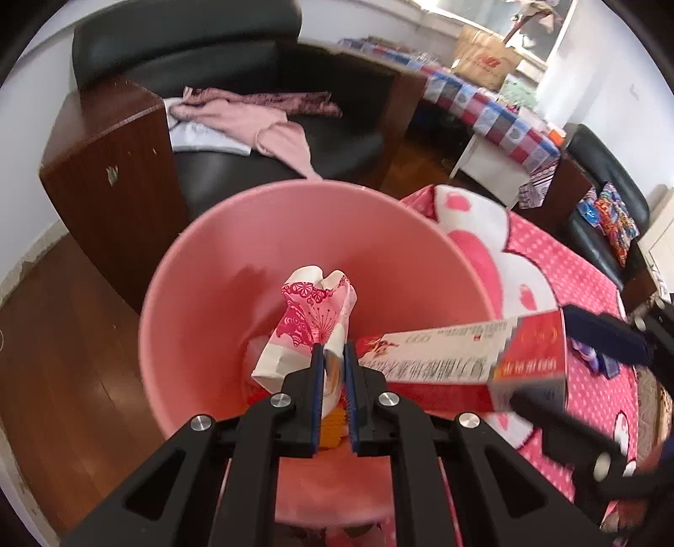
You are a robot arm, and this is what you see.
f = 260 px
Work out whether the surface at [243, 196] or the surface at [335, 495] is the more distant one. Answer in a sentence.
Looking at the surface at [243, 196] and the surface at [335, 495], the one further back is the surface at [243, 196].
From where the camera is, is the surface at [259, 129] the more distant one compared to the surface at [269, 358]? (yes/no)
Yes
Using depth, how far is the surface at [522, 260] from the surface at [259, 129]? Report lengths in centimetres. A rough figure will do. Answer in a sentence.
The surface at [522, 260] and the surface at [259, 129] are 52 centimetres apart.
